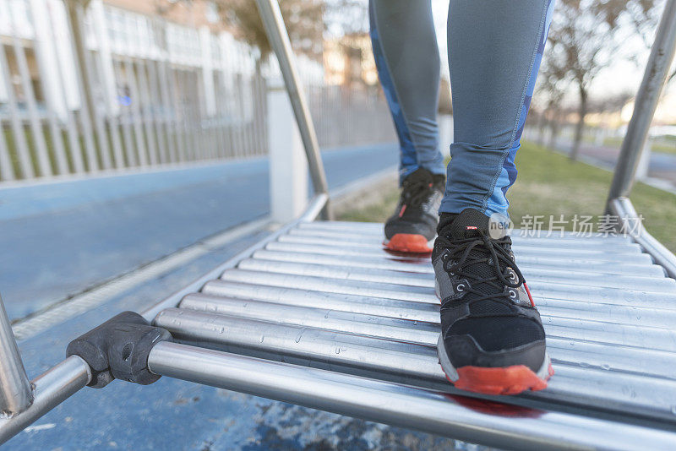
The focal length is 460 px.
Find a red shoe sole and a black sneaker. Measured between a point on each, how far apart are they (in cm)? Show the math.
Red shoe sole: at (500, 379), depth: about 45.0 cm
Black sneaker: at (486, 312), depth: about 50.5 cm
Offset in the image plane: about 5.6 cm
Depth offset = 50.5 - 45.0 = 5.5 cm
Total distance = sqrt(offset in the image plane^2 + depth offset^2) = sqrt(5.6^2 + 5.5^2) = 7.8 cm
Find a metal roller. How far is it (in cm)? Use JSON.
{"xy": [522, 258], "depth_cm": 85.7}
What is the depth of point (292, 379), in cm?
50.3
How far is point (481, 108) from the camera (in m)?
0.567
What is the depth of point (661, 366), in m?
0.520
